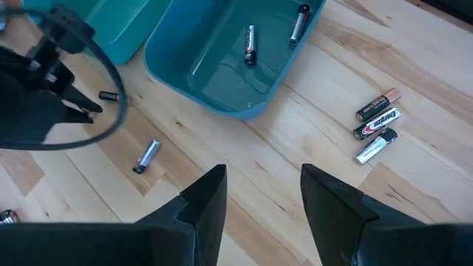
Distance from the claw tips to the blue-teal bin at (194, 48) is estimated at 26.0 cm.
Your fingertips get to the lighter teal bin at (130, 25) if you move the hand 15.5 cm left, 8.2 cm up and 25.0 cm forward.
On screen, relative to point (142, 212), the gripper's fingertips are higher.
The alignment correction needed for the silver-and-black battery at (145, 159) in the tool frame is 13.5 cm left and 8.5 cm down.
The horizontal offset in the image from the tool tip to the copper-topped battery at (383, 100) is 14.7 cm right.
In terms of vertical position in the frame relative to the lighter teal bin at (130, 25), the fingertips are further down.
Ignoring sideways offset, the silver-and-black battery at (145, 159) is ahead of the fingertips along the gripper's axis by 19.0 cm.
